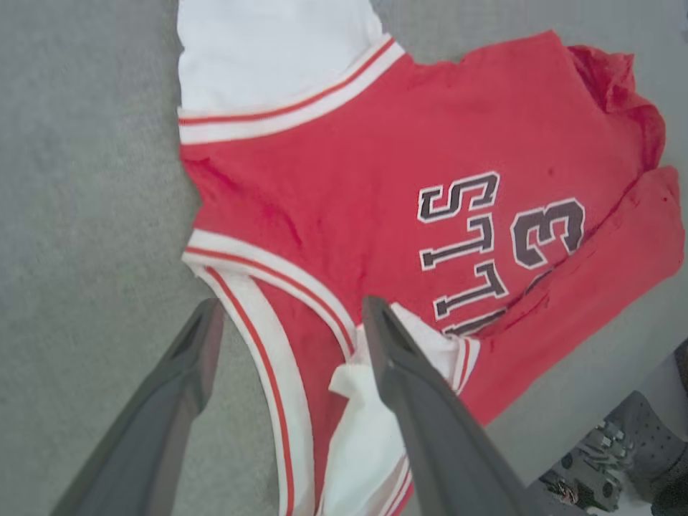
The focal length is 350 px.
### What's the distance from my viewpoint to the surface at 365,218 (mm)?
Roughly 209 millimeters.

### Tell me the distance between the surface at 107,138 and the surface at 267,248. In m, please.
Roughly 0.104 meters.

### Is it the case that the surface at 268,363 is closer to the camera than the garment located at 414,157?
Yes.

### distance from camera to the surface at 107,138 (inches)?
Roughly 6.7 inches.

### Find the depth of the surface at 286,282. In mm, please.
Roughly 187 millimeters.

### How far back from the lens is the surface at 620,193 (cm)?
Roughly 29.8 centimeters.

